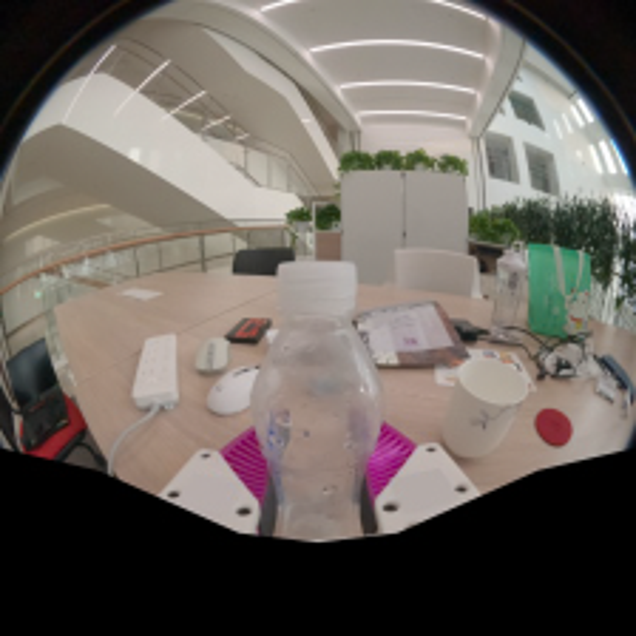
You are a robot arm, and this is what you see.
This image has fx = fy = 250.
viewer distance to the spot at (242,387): 324 mm
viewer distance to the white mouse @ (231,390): 314 mm
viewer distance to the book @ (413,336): 494 mm
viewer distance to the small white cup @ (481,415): 179 mm
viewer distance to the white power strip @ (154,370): 345 mm
